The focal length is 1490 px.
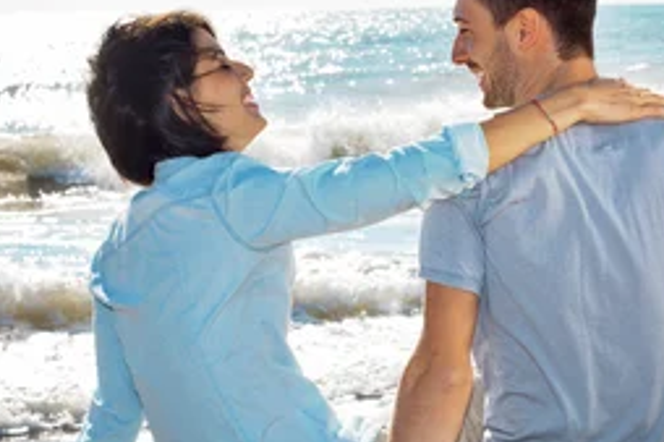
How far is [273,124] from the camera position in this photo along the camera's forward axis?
2458cm

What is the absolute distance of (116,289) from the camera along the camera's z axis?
3.12 m

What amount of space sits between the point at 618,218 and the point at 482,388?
0.57 metres

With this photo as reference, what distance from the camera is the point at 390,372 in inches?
293

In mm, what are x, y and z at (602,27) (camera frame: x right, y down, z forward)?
(12156, -8738, 66301)

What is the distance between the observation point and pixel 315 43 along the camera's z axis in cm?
5691

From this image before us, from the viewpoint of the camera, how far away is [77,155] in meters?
18.9

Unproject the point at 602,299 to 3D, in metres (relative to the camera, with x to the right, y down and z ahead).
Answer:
(0.57, 0.16, 3.08)

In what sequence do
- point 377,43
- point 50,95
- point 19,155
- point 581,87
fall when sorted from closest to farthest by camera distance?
1. point 581,87
2. point 19,155
3. point 50,95
4. point 377,43

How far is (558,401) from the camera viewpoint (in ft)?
10.3

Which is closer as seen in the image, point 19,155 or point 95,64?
point 95,64

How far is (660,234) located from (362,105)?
1106 inches

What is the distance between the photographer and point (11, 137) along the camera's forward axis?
19.8 m

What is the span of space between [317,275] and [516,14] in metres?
6.54

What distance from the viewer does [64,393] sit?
6.91 meters

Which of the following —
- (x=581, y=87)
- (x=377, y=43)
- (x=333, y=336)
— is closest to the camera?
(x=581, y=87)

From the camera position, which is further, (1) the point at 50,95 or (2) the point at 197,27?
(1) the point at 50,95

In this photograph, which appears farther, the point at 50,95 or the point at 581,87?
the point at 50,95

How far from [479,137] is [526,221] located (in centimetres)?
29

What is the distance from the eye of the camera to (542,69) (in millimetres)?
3136

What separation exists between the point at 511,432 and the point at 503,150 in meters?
0.68

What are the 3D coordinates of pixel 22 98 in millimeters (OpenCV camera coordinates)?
(-7556, -3010, 37785)

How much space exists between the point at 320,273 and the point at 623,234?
662 centimetres
